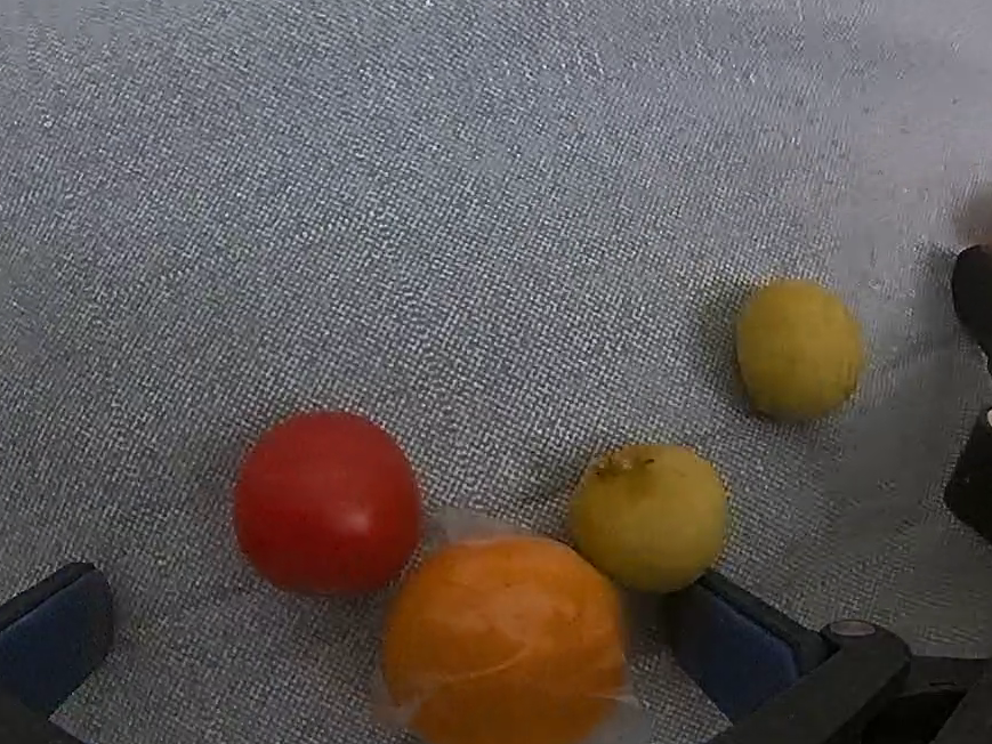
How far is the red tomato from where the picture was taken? 127 mm.
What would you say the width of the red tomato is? 30 mm.
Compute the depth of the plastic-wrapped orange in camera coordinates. 113 mm.
